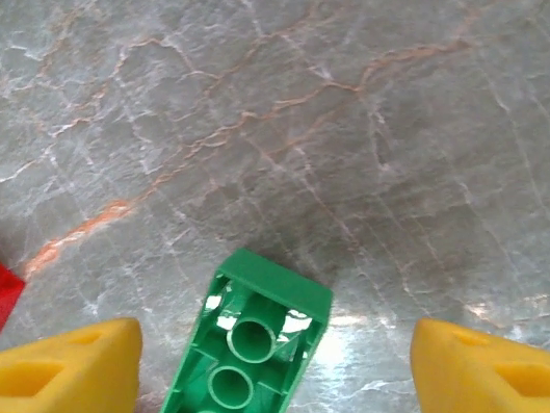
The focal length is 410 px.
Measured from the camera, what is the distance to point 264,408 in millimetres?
121

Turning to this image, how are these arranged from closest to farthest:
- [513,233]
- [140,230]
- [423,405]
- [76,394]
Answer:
[76,394] → [423,405] → [513,233] → [140,230]

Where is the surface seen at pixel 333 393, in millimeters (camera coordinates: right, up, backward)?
(18, -59, -131)

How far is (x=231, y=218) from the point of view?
12.7 centimetres

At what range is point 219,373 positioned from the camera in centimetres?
11.7

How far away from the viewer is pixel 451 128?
108 millimetres

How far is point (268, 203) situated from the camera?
12.3 cm

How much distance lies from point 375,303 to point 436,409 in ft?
0.13

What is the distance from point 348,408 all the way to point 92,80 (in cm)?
13.3

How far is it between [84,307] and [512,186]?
143mm

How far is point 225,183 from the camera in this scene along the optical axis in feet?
0.41

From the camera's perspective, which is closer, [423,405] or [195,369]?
[423,405]

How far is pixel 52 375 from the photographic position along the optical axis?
71mm

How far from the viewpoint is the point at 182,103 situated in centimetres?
12.3

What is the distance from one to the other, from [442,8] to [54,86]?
121 mm

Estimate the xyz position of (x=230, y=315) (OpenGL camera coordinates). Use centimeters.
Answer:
(-1.3, -3.1, -11.9)

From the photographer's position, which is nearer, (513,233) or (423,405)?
(423,405)

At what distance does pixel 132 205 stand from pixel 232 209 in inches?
1.36

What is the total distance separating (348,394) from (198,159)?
0.09 metres

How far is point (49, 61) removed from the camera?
13.0cm

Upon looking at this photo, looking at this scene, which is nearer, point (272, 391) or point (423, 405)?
point (423, 405)

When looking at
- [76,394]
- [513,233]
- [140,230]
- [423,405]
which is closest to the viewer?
[76,394]

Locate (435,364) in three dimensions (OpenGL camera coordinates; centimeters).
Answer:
(3.2, -3.2, -8.3)
